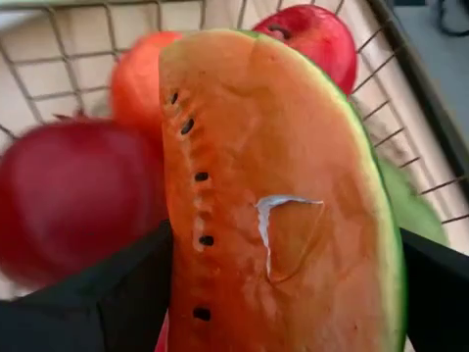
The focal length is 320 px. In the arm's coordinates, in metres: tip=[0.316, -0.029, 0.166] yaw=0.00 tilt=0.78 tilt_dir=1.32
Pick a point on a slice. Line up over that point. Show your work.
Slice: pixel (288, 273)
Spot straight below the gripper: (280, 232)
Error right in the image: about -0.008 m (as if seen from straight overhead; perspective puts the point's pixel right of the landing spot)
Error up in the image: about -0.016 m
Image right, in the arm's axes = (cos(yaw), sin(yaw)) = (cos(0.00), sin(0.00)) = (1.000, 0.000)
Image up, in the arm's axes = (-sin(yaw), cos(yaw)) = (0.000, 1.000)
Move = error right * image right + error up * image up = -0.008 * (1.000, 0.000) + (-0.016) * (0.000, 1.000) = (-0.008, -0.016) m
New position = tip + move = (0.316, -0.029) + (-0.008, -0.016) = (0.308, -0.045) m
Length of the move = sqrt((-0.008)^2 + (-0.016)^2) = 0.018 m
Already lined up (within 0.02 m)? 0.018 < 0.02, so yes
